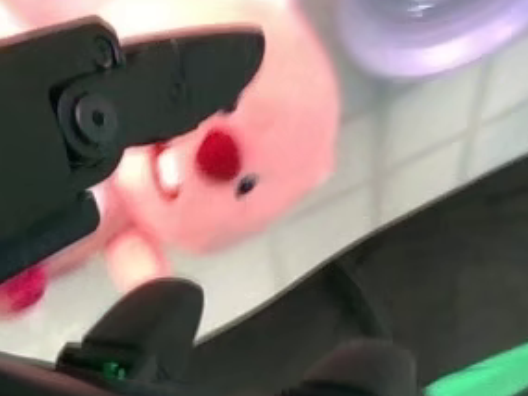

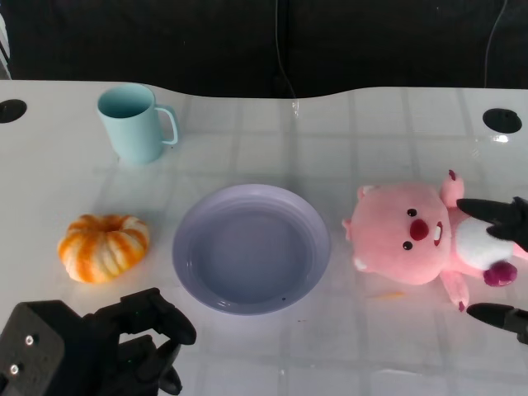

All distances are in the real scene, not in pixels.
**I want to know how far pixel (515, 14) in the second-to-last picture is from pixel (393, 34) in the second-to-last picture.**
about 105 mm

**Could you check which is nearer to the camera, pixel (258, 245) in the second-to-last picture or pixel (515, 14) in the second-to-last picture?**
pixel (515, 14) in the second-to-last picture

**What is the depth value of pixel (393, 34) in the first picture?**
about 421 mm

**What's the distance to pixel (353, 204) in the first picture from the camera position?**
about 600 mm

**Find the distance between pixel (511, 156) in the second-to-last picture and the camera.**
about 687 mm

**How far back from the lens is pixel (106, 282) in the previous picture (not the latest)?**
about 492 mm

